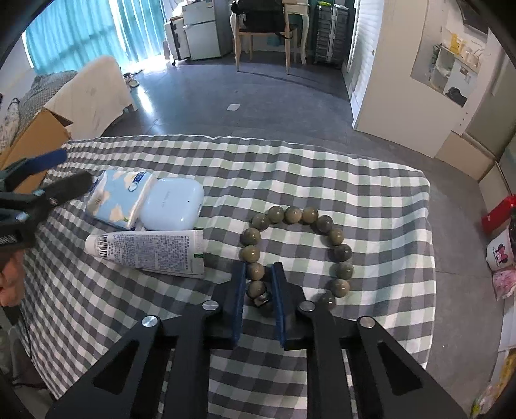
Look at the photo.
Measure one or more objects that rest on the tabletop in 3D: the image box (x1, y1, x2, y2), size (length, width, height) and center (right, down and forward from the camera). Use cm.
white cream tube: [85, 230, 204, 278]; [11.0, 2.9, 1.9]; [-9.1, 3.1, 12.7] cm
light blue earbuds case: [139, 178, 204, 231]; [4.7, 4.4, 1.6]; [-6.5, -0.2, 14.3] cm

